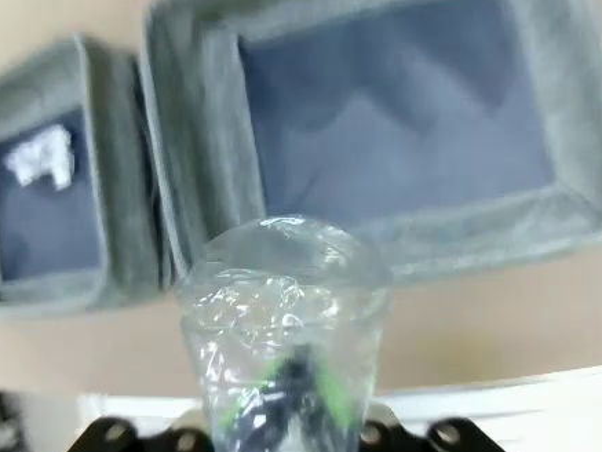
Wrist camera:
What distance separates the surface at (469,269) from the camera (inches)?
10.2 inches

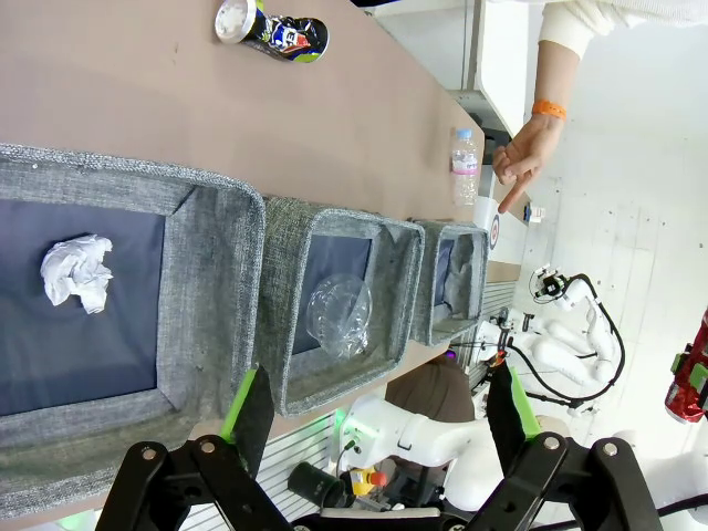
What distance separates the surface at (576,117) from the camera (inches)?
112.7 inches

